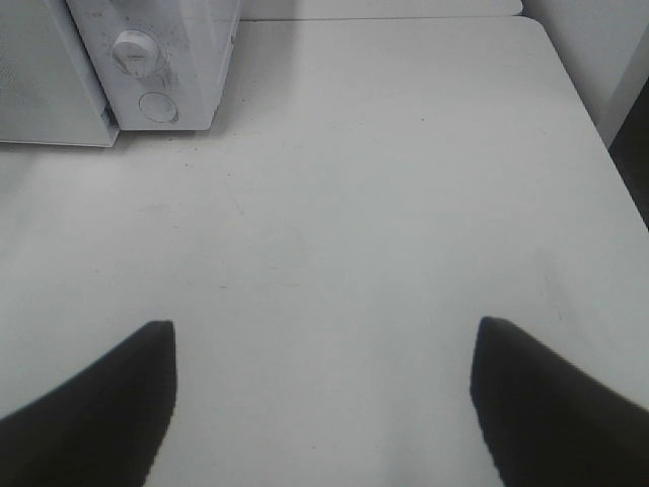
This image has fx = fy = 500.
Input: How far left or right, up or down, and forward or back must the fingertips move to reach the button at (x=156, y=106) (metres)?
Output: left: 0.155, up: 0.002, forward: 0.409
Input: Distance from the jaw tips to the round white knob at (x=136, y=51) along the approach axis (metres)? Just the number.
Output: 0.360
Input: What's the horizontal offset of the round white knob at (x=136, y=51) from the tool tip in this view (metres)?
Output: left: 0.152
